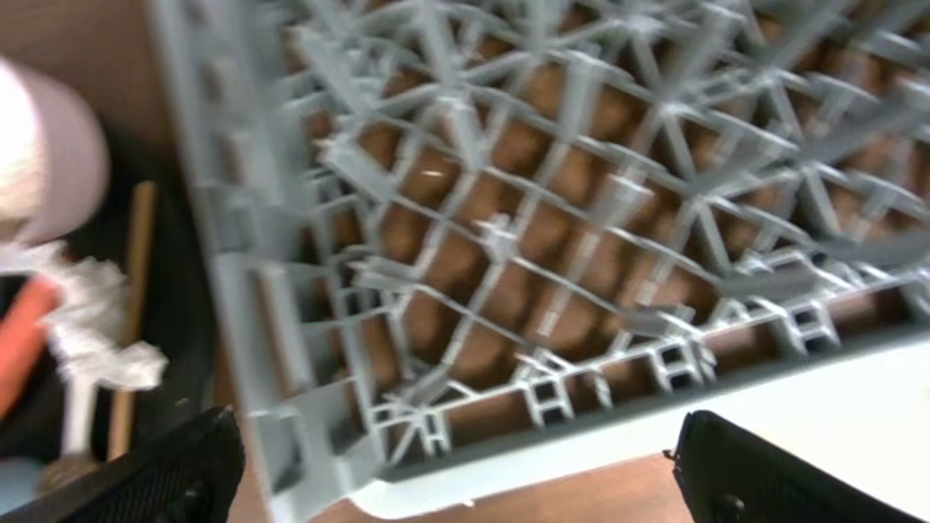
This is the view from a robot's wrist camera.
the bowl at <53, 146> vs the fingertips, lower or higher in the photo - Higher.
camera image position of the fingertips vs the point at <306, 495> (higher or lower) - Higher.
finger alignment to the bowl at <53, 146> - 225 mm left, then 22 mm up.
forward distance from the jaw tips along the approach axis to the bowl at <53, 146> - 186 mm.
